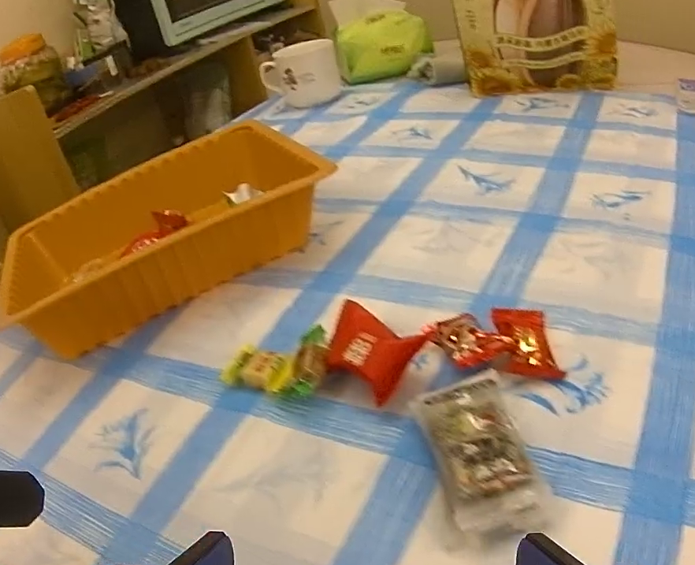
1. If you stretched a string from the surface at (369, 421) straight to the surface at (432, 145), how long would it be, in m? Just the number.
0.365
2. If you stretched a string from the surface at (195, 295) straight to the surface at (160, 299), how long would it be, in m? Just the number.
0.028
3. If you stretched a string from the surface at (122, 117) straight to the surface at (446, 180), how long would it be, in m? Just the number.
1.294
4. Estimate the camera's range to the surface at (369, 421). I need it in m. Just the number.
0.303
